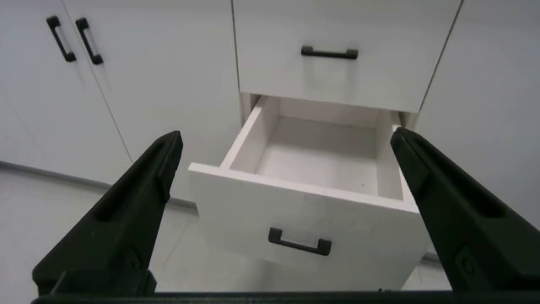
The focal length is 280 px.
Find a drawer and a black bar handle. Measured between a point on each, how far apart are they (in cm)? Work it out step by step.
Drawer: at (396, 29), depth ≈ 46.7 cm
Black bar handle: at (323, 248), depth ≈ 44.1 cm
Gap across the image ≈ 38.4 cm
Depth gap = 46.7 − 44.1 = 2.6 cm
Distance = √(gap across the image² + depth gap²) = √(38.4² + 2.6²) = 38.5 cm
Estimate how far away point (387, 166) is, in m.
0.577
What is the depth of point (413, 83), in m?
0.515
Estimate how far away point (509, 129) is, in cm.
52.4
